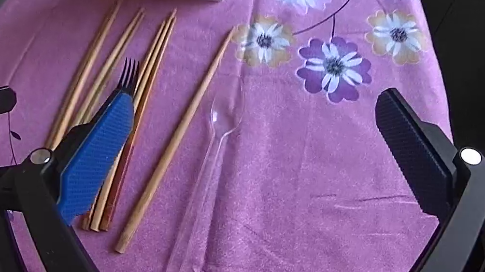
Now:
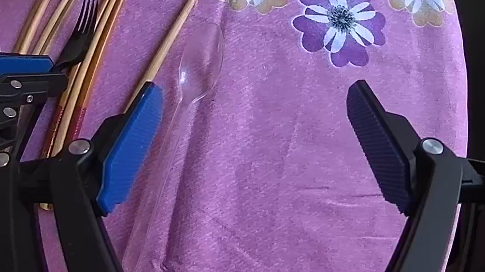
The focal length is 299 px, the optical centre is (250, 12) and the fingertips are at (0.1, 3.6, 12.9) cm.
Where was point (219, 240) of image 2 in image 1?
[249, 244]
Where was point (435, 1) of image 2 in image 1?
[412, 43]
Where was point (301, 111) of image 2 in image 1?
[308, 137]
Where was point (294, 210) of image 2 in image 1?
[310, 215]
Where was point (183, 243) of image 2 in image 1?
[220, 247]
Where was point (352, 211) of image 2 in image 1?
[358, 213]
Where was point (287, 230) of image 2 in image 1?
[305, 231]
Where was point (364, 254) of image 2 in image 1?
[373, 248]
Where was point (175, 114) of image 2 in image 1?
[210, 146]
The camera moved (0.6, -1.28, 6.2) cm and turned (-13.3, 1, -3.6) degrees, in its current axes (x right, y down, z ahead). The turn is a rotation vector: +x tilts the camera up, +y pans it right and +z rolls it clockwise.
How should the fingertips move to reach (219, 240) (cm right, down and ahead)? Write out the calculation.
Match in image 1: (249, 244)
Lens distortion: noticeable, but triangulation still works here
Without the rotation = (249, 244) rotated by (13.3, -1, 3.6) degrees = (234, 148)
Shift in y = 148 − 240 = -92 px
Pixels from centre = 148 − 12 = 136 px
Depth = (focal length × move down − pixels from centre × move ahead) / shift = (299 × (-1.28) − 136 × 6.2) / (-92) = (-382.72 − 843.2) / (-92) = -1225.92 / (-92) = 13.3 cm
Right of the camera ≈ -1.8 cm
Down from the camera ≈ 13.1 cm
From the fingertips = (right, down, depth) − fingertips = (-1.8, 13.1, 13.3) − (0.1, 3.6, 12.9) = (-1.9, 9.5, 0.4) cm
Is that point where the fingertips would close? no
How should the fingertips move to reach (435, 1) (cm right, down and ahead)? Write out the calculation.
Match in image 1: (412, 43)
Lens distortion: too large to triangulate
Depth by eye ≈ 22.3 cm
Right of the camera ≈ 16.1 cm
Down from the camera ≈ -1.0 cm
From the fingertips = (right, down, depth) − fingertips = (16.1, -1.0, 22.3) − (0.1, 3.6, 12.9) = (16.0, -4.6, 9.4) cm
Is that point where the fingertips would close? no
